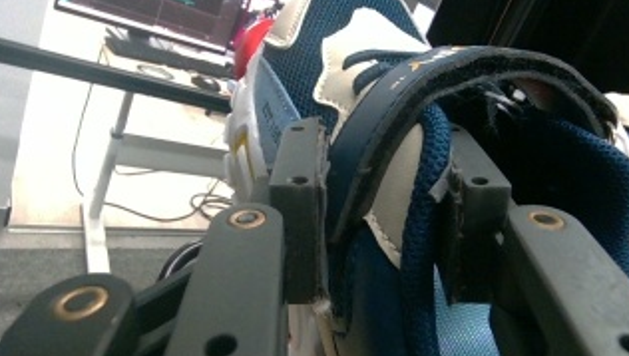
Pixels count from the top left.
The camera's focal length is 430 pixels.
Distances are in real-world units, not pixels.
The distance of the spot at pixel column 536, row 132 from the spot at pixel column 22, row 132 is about 1.7 m.
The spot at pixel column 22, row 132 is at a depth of 1.5 m.
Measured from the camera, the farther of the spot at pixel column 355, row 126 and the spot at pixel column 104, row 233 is the spot at pixel column 104, row 233.
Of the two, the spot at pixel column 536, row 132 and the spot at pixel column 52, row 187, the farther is the spot at pixel column 52, row 187.
